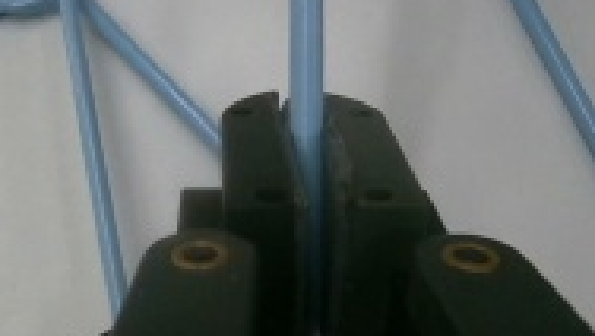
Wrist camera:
Q1. The spot at pixel (x=144, y=26) is how far from the camera?
A1. ~6.6 inches

Q2. Estimate how far from the lens the spot at pixel (x=30, y=198) is.
A2. ~6.0 inches

Q3. Of the spot at pixel (x=45, y=290) and the spot at pixel (x=191, y=11), which sits deeper in the scene?
A3. the spot at pixel (x=191, y=11)

Q4. Range to the spot at pixel (x=308, y=226)?
A4. ~3.6 inches

Q5. distance from camera to the spot at pixel (x=549, y=321)?
A5. ~2.7 inches

Q6. Tell me the distance from the viewpoint to the spot at pixel (x=80, y=141).
A6. ~6.2 inches

Q7. The spot at pixel (x=191, y=11) is how far from the spot at pixel (x=45, y=290)?
A7. ~2.9 inches

